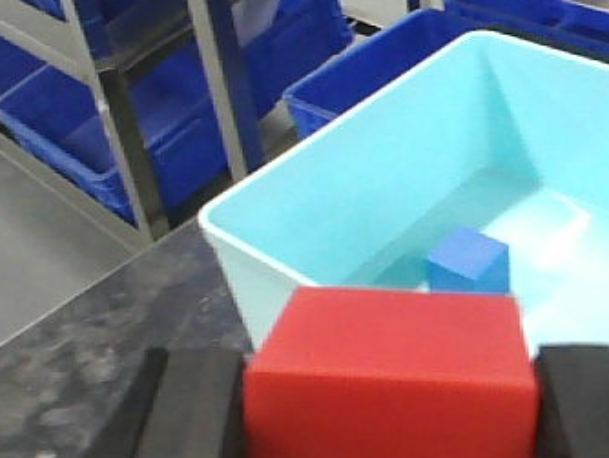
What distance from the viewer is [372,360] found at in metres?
0.108

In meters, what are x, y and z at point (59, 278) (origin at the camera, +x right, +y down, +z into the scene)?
(-0.467, 0.092, 1.805)

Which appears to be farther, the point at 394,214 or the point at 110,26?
the point at 110,26

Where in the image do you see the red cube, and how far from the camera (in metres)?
[387, 438], 0.106 metres

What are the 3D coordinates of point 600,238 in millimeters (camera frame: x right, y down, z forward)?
(175, 6, 523)

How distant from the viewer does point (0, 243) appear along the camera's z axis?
6.299 feet

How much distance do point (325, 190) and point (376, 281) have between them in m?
0.064

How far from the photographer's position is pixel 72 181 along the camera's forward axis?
5.477ft

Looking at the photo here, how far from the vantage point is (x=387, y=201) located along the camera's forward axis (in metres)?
0.528

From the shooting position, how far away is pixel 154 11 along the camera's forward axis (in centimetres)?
137.4

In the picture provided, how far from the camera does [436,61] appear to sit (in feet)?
1.714

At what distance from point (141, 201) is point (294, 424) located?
140.3 centimetres

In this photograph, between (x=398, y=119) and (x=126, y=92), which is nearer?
(x=398, y=119)

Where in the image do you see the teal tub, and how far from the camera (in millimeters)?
(352, 201), 509 millimeters

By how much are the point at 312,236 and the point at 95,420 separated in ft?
0.490

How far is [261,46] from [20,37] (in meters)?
0.412

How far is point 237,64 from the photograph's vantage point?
113.3cm

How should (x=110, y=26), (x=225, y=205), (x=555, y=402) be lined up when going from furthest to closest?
(x=110, y=26) → (x=225, y=205) → (x=555, y=402)

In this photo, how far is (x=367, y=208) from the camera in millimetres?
518
